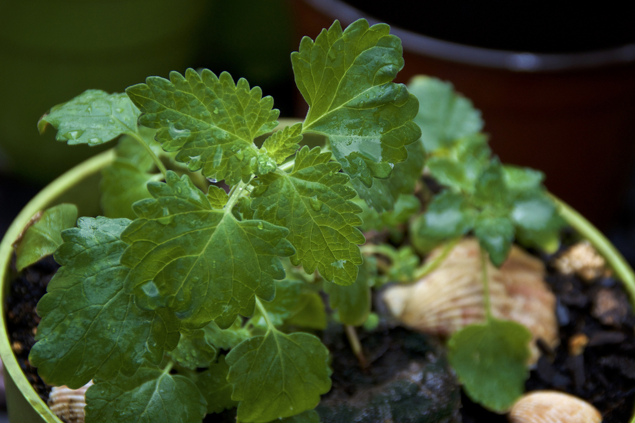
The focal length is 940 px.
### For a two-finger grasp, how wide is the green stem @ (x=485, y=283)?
2 mm.

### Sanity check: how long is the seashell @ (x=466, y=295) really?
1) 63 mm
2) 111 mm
1) 63 mm

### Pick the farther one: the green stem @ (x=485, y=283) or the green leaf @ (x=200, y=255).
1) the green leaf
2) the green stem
2) the green stem

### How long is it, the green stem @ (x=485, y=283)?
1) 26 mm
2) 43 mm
1) 26 mm

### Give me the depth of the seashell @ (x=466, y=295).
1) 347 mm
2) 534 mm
1) 347 mm

